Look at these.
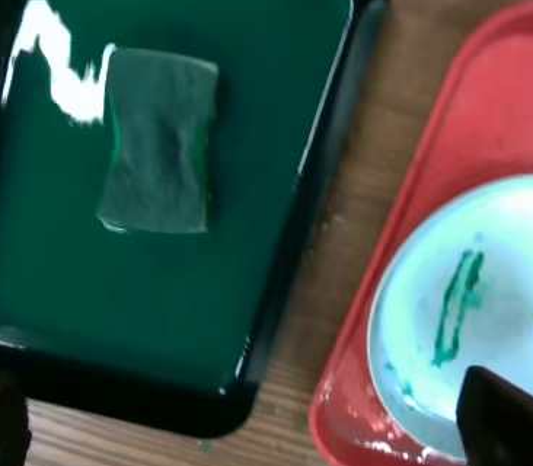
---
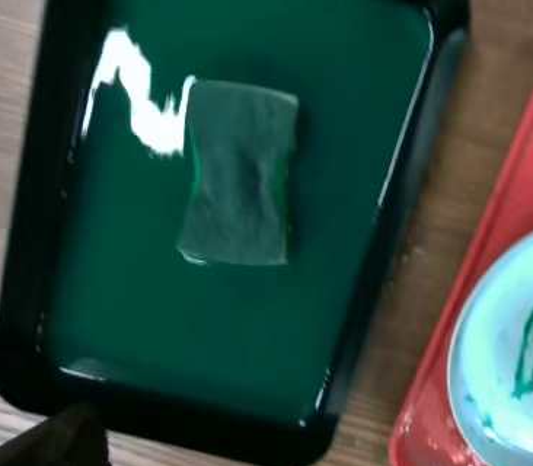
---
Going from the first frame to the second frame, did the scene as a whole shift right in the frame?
Yes.
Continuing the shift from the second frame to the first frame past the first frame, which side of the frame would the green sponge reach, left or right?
Left.
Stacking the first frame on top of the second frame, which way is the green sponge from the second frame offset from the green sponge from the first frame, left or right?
Right.
